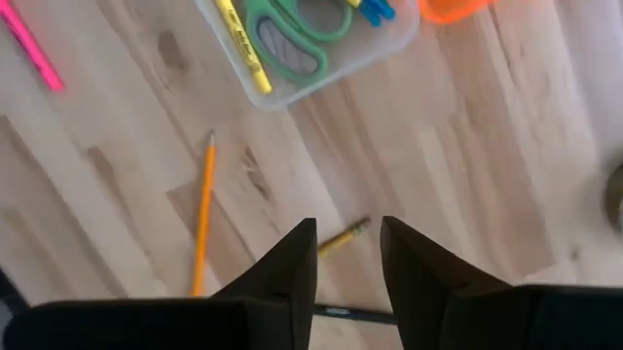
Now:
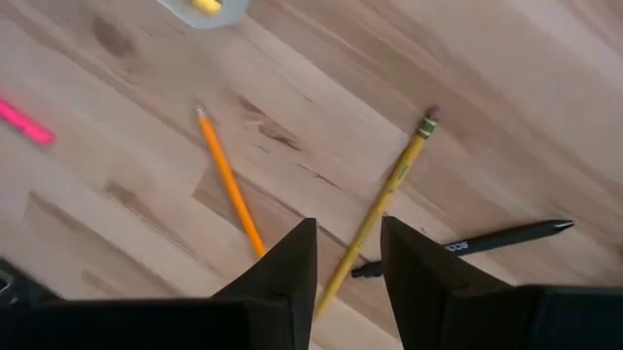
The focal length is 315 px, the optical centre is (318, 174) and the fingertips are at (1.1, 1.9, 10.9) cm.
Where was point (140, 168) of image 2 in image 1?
[131, 152]
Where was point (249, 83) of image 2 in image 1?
[257, 140]
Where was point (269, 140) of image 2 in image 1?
[251, 184]
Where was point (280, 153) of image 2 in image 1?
[254, 197]
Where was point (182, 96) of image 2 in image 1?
[203, 123]
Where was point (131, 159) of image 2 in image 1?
[128, 141]
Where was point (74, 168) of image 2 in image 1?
[65, 120]
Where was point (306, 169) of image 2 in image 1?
[266, 216]
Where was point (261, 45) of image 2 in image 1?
[283, 125]
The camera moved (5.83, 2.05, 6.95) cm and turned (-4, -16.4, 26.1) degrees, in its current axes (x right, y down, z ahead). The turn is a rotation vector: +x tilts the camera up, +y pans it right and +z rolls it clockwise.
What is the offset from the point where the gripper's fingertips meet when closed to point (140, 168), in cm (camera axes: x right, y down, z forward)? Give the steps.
Match in image 1: (131, 152)
Lens distortion: small
With the camera's turn undone = (131, 152) rotated by (4, 16.4, -26.1) degrees = (239, 190)
Disparity in x = 239 - 140 = 99 px
Pixels from centre = 239 - 318 = -79 px
Depth = (focal length × move right - pixels from centre × move ahead) / disparity = (315 × 5.83 - (-79) × 6.95) / 99 = (1836.45 - (-549.05)) / 99 = 2385.5 / 99 = 24.1 cm
Right of the camera ≈ -13.8 cm
Down from the camera ≈ -0.5 cm
From the fingertips = (right, down, depth) - fingertips = (-13.8, -0.5, 24.1) - (1.1, 1.9, 10.9) = (-14.9, -2.4, 13.2) cm
Between the fingers? no
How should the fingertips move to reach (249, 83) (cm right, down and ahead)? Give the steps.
Match in image 1: (257, 140)
Lens distortion: small
With the camera's turn undone = (257, 140) rotated by (4, 16.4, -26.1) degrees = (331, 129)
Disparity in x = 331 - 249 = 82 px
Pixels from centre = 331 - 318 = 13 px
Depth = (focal length × move right - pixels from centre × move ahead) / disparity = (315 × 5.83 - 13 × 6.95) / 82 = (1836.45 - 90.35) / 82 = 1746.1 / 82 = 21.3 cm
Right of the camera = (x - centre x) × depth / focal length = (249 - 318) × 21.3 / 315 = -4.7 cm
Down from the camera = (y - centre y) × depth / focal length = (83 - 174) × 21.3 / 315 = -6.2 cm
From the fingertips = (right, down, depth) - fingertips = (-4.7, -6.2, 21.3) - (1.1, 1.9, 10.9) = (-5.8, -8.1, 10.4) cm
Between the fingers? no
